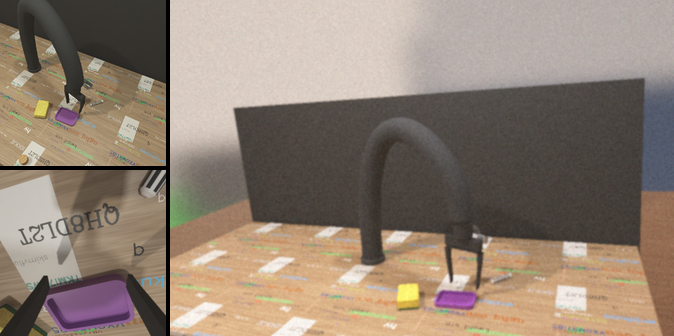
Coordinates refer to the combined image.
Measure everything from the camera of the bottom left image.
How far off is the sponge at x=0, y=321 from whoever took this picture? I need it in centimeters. 16.6 cm
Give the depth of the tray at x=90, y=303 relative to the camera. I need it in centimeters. 17.2 cm
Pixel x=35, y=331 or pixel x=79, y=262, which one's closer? pixel x=79, y=262
